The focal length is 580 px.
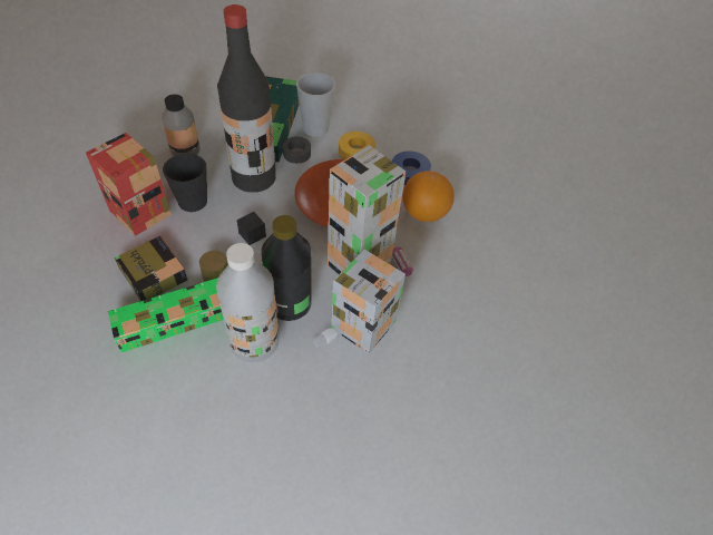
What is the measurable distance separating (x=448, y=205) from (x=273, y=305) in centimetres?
35.0

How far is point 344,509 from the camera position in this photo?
2.213 ft

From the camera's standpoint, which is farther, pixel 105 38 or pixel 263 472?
pixel 105 38

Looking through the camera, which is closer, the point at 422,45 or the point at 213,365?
the point at 213,365

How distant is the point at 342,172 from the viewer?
0.732 metres

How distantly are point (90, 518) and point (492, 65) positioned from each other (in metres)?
1.113

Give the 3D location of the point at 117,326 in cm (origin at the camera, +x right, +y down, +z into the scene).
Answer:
(-31.6, 7.7, 76.2)

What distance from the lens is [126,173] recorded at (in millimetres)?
819

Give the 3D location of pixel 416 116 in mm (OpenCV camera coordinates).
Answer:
(117, -296, 1129)

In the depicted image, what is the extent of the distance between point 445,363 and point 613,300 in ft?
0.967

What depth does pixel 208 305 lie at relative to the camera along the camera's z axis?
0.789m

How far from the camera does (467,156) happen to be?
1065 mm

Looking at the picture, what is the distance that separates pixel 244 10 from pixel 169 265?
368mm

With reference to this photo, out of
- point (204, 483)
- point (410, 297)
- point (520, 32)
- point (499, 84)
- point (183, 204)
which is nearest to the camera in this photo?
point (204, 483)

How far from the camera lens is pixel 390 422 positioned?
2.437 feet

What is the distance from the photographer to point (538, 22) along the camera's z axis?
1.371 m

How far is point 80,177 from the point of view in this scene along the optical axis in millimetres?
977

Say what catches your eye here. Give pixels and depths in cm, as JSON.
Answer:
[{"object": "screwdriver", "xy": [401, 261], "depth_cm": 88.1}, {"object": "box", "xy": [363, 207], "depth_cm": 72.5}]
